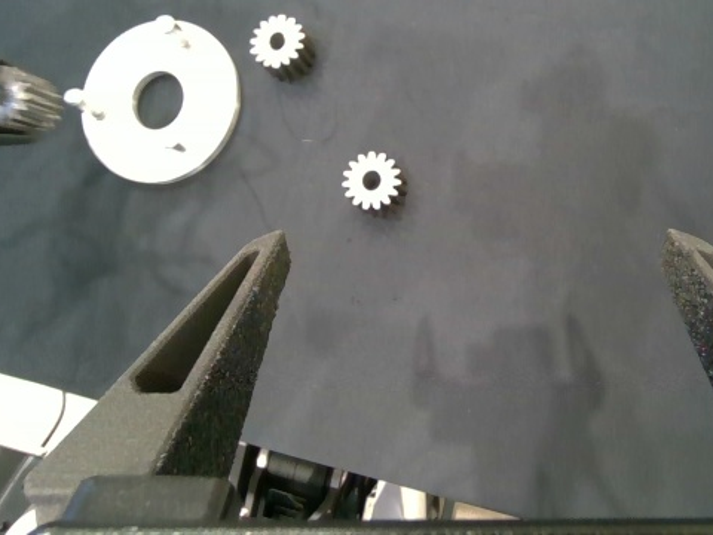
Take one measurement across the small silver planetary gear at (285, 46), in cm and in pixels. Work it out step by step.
True size ≈ 4.0 cm
Opposite edges: (266, 68), (301, 28)
Apparent size = √((301 − 266)² + (68 − 28)²) = 53 px
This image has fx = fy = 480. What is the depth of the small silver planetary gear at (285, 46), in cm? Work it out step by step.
Distance = focal length × true size / apparent size = 480 × 4.0 / 53 = 36.2 cm
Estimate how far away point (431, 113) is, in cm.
36.5
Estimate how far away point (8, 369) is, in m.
0.40
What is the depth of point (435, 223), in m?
0.36
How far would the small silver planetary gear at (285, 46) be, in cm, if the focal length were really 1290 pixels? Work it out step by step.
Distance = focal length × true size / apparent size = 1290 × 4.0 / 53 = 97.4 cm
